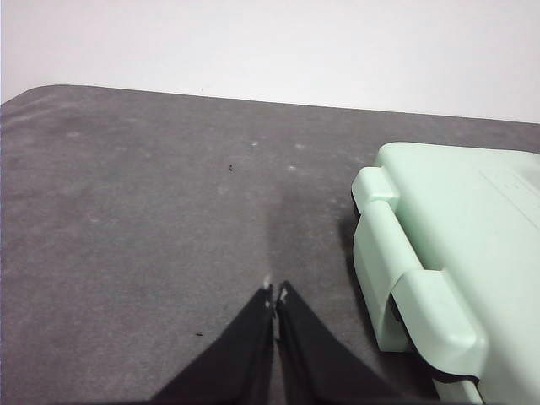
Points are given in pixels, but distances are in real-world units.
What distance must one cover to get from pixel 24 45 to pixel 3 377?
61.2 cm

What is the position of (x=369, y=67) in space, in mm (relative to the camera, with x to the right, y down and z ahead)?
(166, -240, 682)

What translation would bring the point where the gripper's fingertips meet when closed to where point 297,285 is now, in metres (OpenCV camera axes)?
(0.016, 0.036, 0.180)

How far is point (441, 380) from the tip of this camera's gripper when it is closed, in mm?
111

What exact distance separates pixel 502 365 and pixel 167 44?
65.2 cm

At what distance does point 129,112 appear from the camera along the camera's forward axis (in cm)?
58.5

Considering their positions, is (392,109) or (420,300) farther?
(392,109)

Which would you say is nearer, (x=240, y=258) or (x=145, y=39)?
(x=240, y=258)

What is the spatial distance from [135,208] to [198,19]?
40.1cm

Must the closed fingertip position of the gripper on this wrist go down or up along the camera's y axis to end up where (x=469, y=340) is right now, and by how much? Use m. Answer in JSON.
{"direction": "down", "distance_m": 0.032}

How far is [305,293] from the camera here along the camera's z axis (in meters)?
0.30

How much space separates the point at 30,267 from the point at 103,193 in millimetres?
113

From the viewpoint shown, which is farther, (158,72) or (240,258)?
(158,72)

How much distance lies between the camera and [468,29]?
0.66 metres

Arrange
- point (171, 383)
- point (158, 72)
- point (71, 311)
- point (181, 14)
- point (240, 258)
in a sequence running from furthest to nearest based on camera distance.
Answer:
point (158, 72) → point (181, 14) → point (240, 258) → point (71, 311) → point (171, 383)

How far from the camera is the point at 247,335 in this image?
87mm

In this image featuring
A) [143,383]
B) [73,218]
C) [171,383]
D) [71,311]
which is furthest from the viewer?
[73,218]

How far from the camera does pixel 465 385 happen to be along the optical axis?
0.594ft

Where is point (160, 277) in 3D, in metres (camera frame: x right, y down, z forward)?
(-0.089, 0.057, 0.296)

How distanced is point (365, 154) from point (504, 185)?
0.867ft

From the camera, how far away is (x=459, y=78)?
70.0 cm

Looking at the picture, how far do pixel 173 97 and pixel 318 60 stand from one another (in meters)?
0.26

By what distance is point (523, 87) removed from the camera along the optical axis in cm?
71.3

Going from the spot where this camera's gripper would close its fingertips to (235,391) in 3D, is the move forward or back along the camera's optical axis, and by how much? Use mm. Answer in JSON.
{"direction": "back", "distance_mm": 54}

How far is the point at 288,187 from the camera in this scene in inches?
17.20

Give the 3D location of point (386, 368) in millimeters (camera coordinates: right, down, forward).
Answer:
(71, 106, 247)

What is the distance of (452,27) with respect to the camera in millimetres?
651
